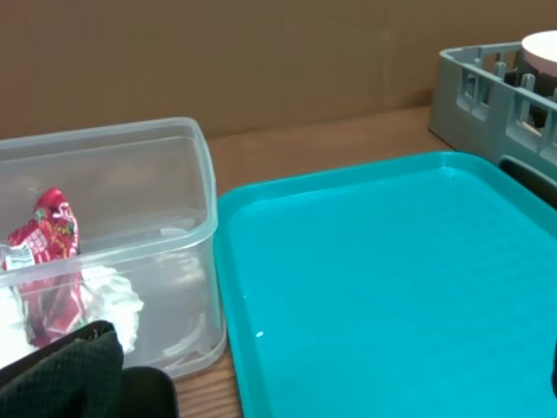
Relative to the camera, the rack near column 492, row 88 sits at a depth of 48 cm.
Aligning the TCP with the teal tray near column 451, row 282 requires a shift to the right.
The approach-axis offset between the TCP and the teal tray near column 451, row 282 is 22 cm.
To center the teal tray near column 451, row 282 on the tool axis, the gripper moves 9 cm to the right and 15 cm down.
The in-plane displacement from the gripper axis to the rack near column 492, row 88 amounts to 16 cm to the right and 5 cm down.
